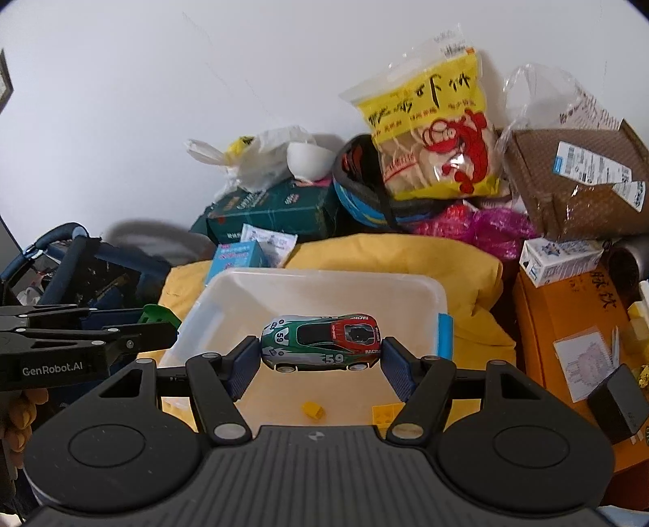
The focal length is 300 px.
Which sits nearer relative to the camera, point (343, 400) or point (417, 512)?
point (417, 512)

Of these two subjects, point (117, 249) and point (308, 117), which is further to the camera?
point (117, 249)

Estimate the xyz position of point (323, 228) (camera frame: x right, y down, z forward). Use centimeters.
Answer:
(0.0, -8.2, 55.4)

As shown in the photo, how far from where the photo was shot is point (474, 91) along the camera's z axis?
1.227 feet

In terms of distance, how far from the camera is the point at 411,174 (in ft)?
1.541

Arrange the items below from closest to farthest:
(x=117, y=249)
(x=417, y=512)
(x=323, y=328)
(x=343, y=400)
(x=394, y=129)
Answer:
(x=417, y=512) < (x=323, y=328) < (x=343, y=400) < (x=394, y=129) < (x=117, y=249)

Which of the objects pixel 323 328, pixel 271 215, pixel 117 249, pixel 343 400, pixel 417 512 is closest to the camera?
pixel 417 512

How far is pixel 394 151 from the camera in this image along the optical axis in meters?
0.491

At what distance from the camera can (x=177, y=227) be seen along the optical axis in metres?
0.934

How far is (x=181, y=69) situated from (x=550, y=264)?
80.4cm

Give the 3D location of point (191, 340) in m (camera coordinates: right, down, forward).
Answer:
(-0.151, 0.077, 0.318)

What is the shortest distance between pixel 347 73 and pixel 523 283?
491 mm

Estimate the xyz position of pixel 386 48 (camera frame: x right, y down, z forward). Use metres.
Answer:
(0.118, -0.421, 0.441)

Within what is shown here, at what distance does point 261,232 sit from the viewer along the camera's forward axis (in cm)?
57.2

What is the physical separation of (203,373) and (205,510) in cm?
5.0

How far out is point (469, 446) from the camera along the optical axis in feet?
0.159

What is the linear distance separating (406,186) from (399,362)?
0.437 metres

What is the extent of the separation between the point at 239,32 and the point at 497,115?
524mm

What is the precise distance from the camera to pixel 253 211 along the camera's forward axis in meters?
0.575

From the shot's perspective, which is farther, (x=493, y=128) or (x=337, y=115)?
(x=337, y=115)

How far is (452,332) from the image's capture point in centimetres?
24.3

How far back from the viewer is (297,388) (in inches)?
14.92

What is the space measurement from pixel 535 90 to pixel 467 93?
129mm
